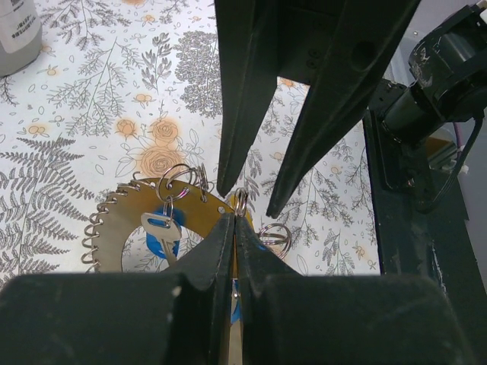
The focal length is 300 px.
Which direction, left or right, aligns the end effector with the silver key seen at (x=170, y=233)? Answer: left
